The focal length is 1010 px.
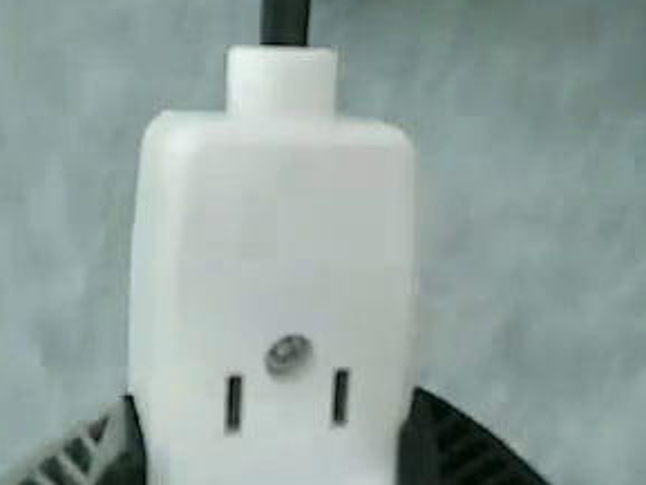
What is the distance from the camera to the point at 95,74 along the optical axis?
0.250 m

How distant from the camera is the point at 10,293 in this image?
0.264 meters

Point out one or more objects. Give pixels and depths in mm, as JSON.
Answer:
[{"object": "outlet socket", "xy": [278, 329], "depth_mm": 118}, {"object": "white socket block", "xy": [278, 282], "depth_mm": 117}]

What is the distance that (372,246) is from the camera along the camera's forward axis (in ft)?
0.391

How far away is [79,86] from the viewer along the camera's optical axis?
25.1cm

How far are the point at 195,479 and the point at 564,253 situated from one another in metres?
0.132

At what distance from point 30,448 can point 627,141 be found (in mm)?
171

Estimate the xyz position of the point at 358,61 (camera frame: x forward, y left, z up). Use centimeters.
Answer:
(23.3, -0.8, 4.1)

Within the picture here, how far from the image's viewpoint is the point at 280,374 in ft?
0.388

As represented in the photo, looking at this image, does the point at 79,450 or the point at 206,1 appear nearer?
the point at 79,450

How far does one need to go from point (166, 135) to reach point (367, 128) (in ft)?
0.077

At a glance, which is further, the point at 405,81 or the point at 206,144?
the point at 405,81

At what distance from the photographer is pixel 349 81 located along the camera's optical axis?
0.234m

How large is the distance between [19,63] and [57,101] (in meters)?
0.014

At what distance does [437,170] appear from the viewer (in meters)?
0.231

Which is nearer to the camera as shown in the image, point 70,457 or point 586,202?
point 70,457

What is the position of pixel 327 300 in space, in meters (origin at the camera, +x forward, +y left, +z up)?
(0.119, -0.001, -0.007)

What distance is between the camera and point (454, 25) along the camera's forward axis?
22.6 cm
